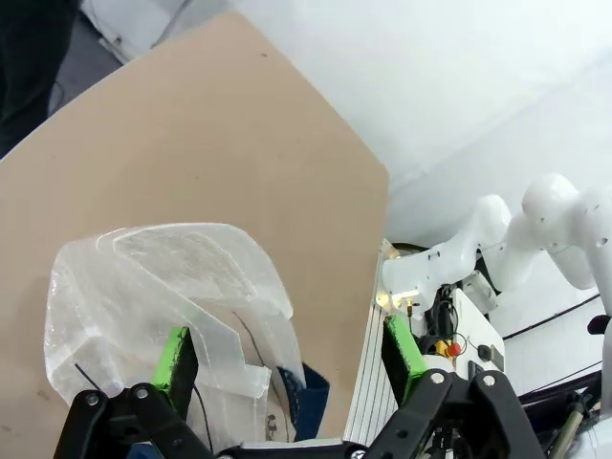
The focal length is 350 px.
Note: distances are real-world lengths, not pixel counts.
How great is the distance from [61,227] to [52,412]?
19.2cm

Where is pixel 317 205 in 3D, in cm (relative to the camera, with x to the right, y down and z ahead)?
(2.2, -5.2, 62.3)

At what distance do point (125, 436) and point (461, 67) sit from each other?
4.788 feet

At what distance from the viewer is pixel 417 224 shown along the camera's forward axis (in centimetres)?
181.9

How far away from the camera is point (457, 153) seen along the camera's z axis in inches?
56.90

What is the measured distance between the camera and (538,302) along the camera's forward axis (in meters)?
1.73

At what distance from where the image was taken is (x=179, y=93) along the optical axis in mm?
481

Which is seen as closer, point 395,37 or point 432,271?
point 432,271

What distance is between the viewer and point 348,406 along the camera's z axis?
19.64 inches

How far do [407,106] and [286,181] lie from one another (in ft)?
3.27

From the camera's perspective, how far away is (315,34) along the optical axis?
1.21 metres

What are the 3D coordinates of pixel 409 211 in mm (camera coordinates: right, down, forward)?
(550, -118, 1773)

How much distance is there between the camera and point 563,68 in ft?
3.29

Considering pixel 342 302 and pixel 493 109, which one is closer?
pixel 342 302

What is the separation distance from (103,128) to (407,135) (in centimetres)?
132.1

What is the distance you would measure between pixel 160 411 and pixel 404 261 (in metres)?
0.91

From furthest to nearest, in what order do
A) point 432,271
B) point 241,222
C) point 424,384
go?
point 432,271
point 241,222
point 424,384

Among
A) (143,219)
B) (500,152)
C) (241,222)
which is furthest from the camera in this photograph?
(500,152)

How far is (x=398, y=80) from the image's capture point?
1273 mm

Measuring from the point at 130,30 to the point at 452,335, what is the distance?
6.233 ft

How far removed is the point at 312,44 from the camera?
1246mm

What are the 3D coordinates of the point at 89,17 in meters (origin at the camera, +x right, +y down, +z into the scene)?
(-1.112, -1.115, 1.281)
